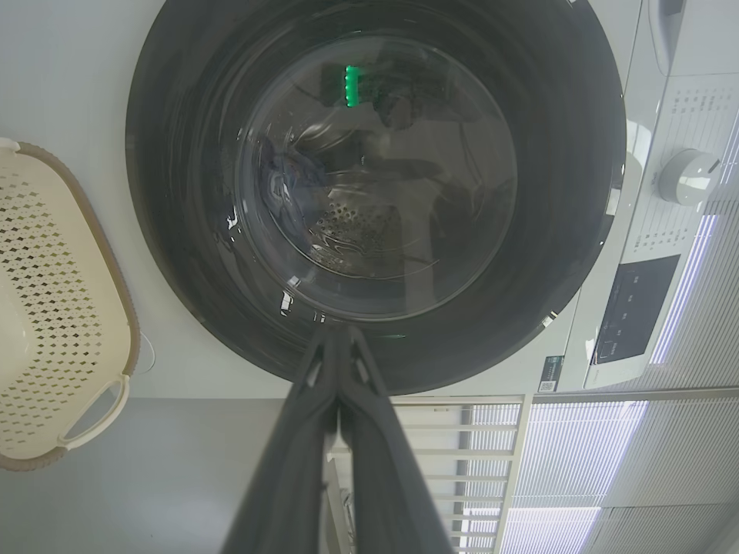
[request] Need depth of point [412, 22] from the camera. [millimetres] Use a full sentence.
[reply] Relative to the camera, point [412, 22] sits at a depth of 315 mm.
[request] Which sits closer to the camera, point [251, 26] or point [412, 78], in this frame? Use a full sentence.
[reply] Out of point [251, 26] and point [412, 78], closest to the camera is point [251, 26].
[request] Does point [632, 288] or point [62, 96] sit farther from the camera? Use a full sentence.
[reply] Comparing point [632, 288] with point [62, 96], the object at greater depth is point [632, 288].
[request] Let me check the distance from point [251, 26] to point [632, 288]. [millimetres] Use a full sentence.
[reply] The segment joining point [251, 26] and point [632, 288] has a length of 482 mm.
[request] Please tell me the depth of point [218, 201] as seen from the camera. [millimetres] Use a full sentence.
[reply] Point [218, 201] sits 373 mm from the camera.
